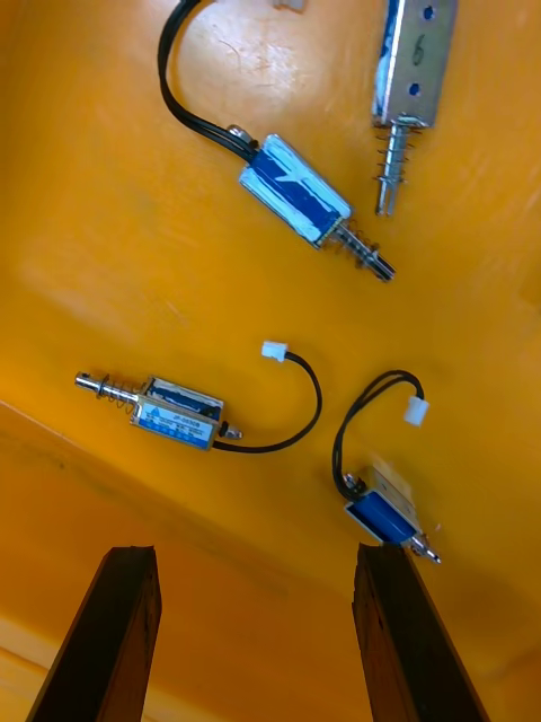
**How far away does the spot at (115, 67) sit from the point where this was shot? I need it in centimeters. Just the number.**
12.4

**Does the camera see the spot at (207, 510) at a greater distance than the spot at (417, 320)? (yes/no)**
yes

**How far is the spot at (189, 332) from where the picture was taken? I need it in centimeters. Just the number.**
15.5

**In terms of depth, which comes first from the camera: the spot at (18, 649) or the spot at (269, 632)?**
spot at (18, 649)

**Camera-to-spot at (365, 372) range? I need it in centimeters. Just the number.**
15.6

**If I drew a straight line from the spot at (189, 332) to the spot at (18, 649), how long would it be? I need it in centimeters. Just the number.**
11.2

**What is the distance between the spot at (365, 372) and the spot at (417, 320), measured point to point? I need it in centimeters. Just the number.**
2.5

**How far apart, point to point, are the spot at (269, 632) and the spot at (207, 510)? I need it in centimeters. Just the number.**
5.3

